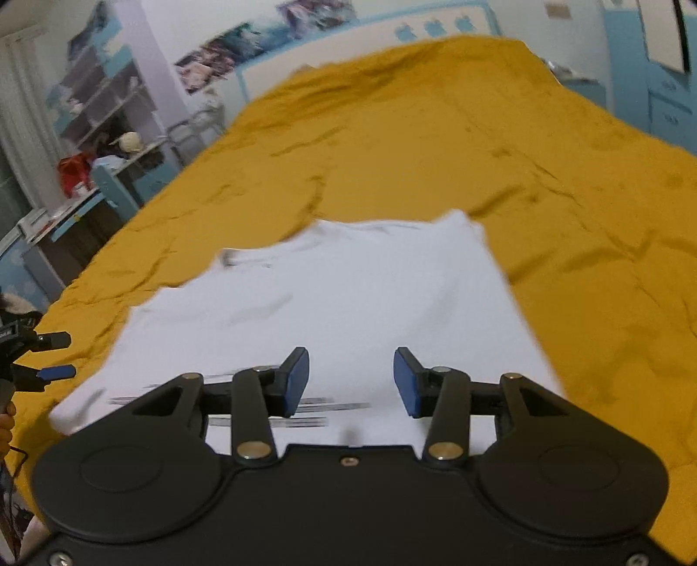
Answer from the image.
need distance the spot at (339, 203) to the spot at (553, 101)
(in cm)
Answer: I get 74.3 cm.
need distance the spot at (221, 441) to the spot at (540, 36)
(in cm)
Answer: I get 222.0 cm.
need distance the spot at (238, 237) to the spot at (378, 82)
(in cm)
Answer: I get 117.2 cm.
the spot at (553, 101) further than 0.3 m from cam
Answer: Yes
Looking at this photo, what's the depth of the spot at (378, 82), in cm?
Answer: The depth is 127.8 cm.
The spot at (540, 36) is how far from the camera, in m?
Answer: 1.219 m, roughly.
